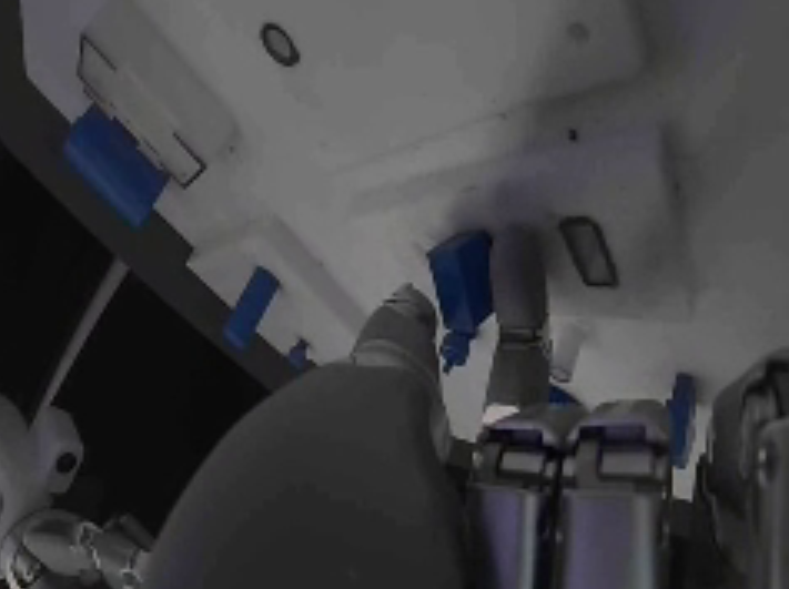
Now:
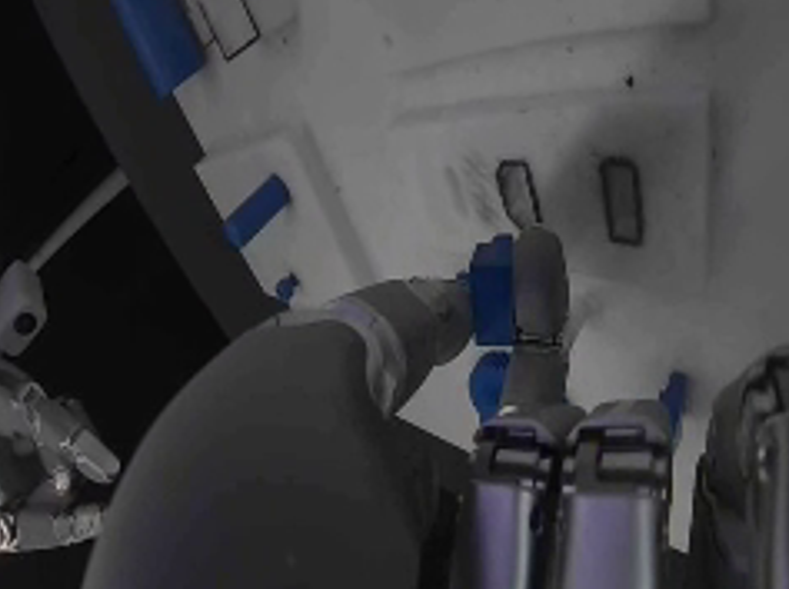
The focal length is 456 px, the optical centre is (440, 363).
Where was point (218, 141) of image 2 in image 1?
[203, 236]
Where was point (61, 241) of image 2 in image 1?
[84, 336]
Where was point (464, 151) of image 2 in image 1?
[425, 228]
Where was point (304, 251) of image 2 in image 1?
[307, 322]
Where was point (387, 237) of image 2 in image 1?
[377, 295]
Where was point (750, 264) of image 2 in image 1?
[734, 277]
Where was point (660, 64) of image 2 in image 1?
[603, 113]
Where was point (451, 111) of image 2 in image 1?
[403, 192]
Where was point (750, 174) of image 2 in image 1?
[719, 199]
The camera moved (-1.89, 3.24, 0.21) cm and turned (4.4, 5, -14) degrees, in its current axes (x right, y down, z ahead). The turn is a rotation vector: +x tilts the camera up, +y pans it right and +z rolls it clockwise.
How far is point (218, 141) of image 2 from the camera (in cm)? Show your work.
Match in image 1: (203, 236)
Lens distortion: too large to triangulate
Estimated depth ≈ 27.9 cm
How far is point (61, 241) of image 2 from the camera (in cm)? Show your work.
Match in image 1: (84, 336)
Lens distortion: too large to triangulate
Estimated depth ≈ 95.8 cm
